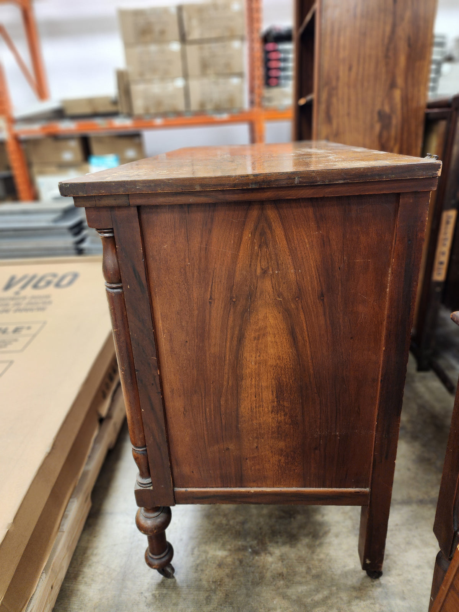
Of the pair the spot at <306, 368> and the spot at <344, 96>, the one farther out is the spot at <344, 96>.
Relative to the camera, the furniture foot at <157, 538> sits at a depth of 1.1 metres.
Along the camera's viewing axis, the spot at <434, 427> is 1.5 metres out.
The camera is separated from the spot at <109, 506> by 1.3 metres.
The spot at <434, 427> and the furniture foot at <157, 538> sit about 0.8 metres from each other.
